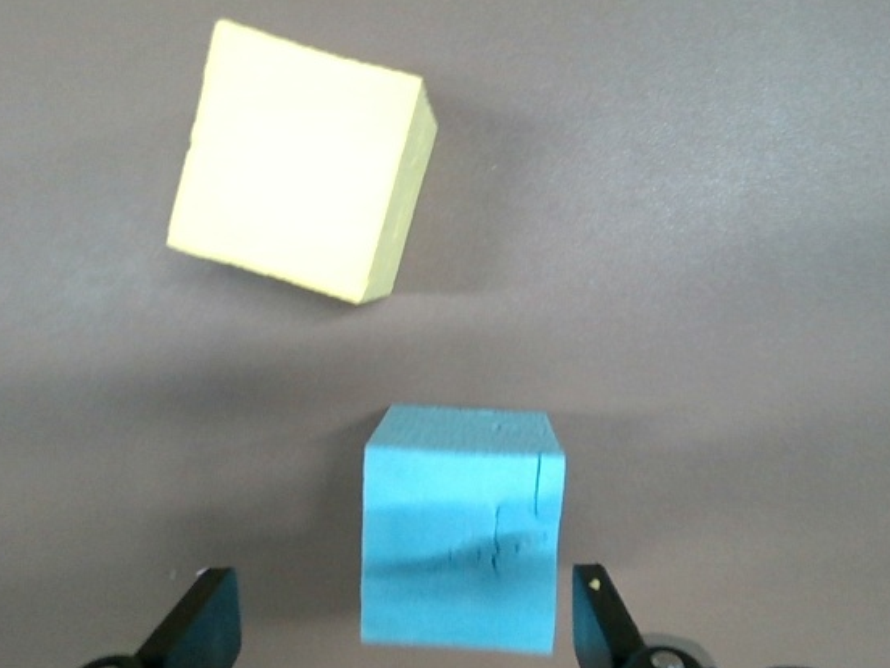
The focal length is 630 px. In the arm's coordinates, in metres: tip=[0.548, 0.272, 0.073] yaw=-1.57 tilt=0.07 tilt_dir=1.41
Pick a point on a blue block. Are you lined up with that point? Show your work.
Blue block: pixel (463, 526)
Going straight down, the gripper lands at: (415, 545)
Error right in the image ~ 0.014 m
Error up in the image ~ 0.006 m
Image right, in the arm's axes = (cos(yaw), sin(yaw)) = (cos(-1.57), sin(-1.57)) = (0.001, -1.000)
Image up, in the arm's axes = (-sin(yaw), cos(yaw)) = (1.000, 0.001)
Move = error right * image right + error up * image up = 0.014 * (0.001, -1.000) + 0.006 * (1.000, 0.001) = (0.006, -0.014) m
Goal = tip + move = (0.548, 0.272) + (0.006, -0.014) = (0.554, 0.258) m
Length of the move = sqrt(0.006**2 + (-0.014)**2) = 0.015 m
Lined up (within 0.02 m)? 0.015 < 0.02, so yes
